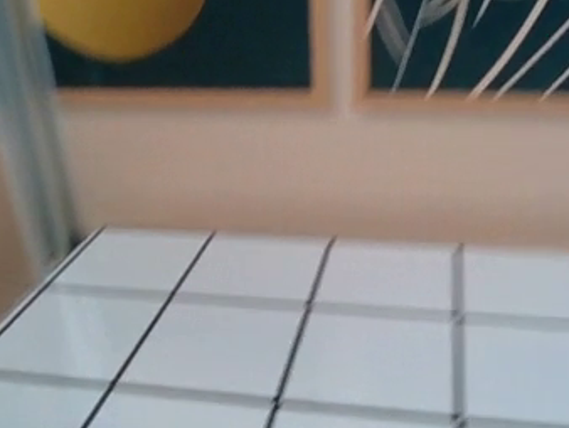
The distance between the lens and the spot at pixel (19, 27) is 534 millimetres.
The distance from the camera to the spot at pixel (490, 142) is 505 millimetres.
Looking through the camera, the spot at pixel (425, 385) is about 369 millimetres away.
